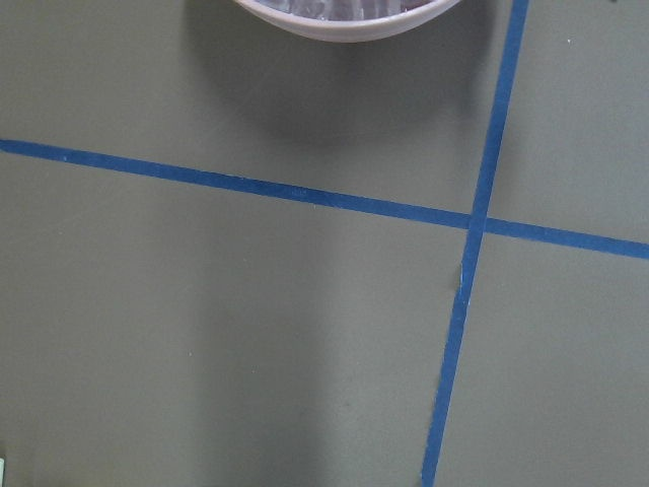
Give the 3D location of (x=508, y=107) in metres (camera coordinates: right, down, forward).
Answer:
(0.124, -0.091, 0.316)

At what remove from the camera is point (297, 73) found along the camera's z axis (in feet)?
1.058

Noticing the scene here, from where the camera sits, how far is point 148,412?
0.348 metres

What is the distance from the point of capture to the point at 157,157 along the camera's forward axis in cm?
33.3

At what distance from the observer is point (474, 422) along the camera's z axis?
333 millimetres

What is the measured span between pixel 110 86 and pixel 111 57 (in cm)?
2.0

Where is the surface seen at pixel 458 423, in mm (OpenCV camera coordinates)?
(96, 130, 334)

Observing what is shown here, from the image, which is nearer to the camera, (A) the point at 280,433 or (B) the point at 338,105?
(B) the point at 338,105

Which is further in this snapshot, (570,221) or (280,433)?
(280,433)

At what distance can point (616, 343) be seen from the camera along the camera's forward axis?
1.060 feet

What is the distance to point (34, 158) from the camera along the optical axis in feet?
1.110

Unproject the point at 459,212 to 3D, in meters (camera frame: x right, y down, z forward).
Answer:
(0.093, -0.020, 0.323)

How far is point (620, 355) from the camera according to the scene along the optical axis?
0.324 m

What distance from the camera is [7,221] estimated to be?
34.3 cm

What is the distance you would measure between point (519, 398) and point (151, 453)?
27.2 centimetres

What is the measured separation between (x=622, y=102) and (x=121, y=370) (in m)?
0.399

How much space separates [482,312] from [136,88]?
290 millimetres

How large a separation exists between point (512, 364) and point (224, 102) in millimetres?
273

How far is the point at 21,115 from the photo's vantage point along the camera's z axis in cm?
33.7

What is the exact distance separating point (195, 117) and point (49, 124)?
0.353 feet
